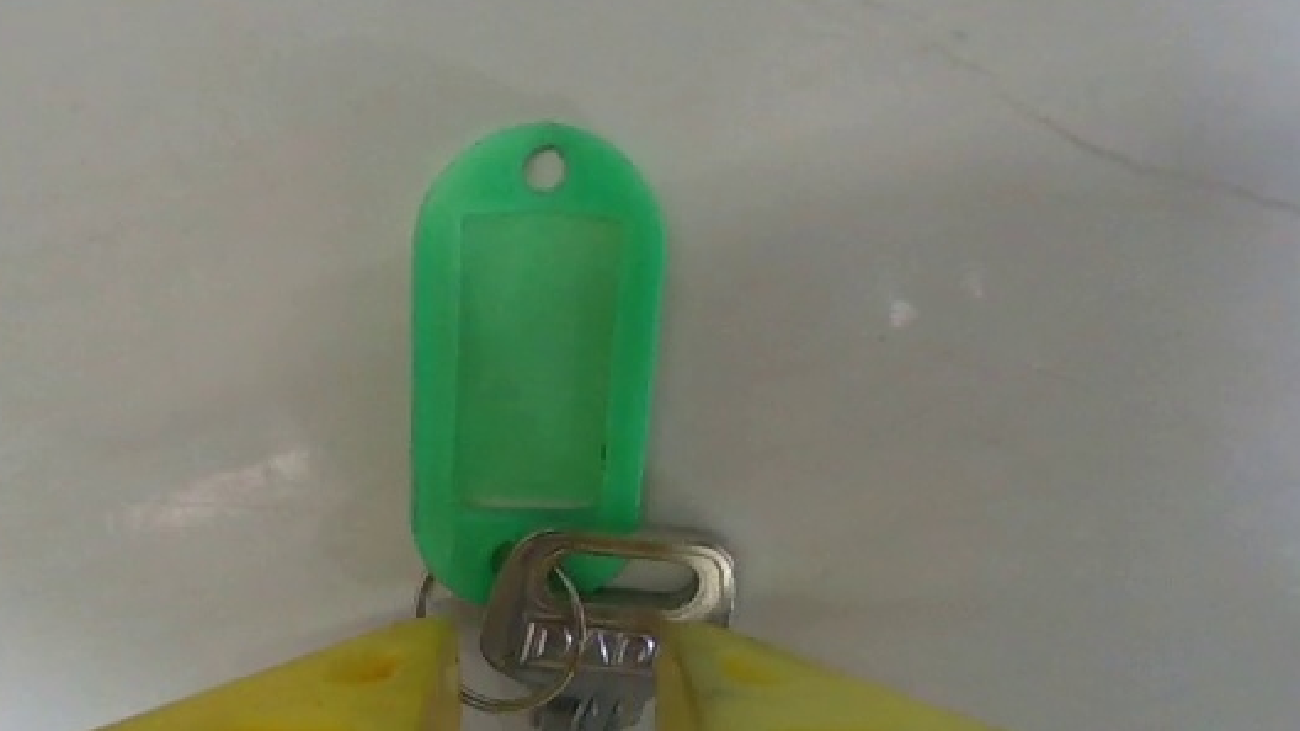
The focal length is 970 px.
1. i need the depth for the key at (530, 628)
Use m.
approx. 0.097 meters
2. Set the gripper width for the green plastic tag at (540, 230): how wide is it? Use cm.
approx. 2.2 centimeters
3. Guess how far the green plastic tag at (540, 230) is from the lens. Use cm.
approx. 8.3 centimeters
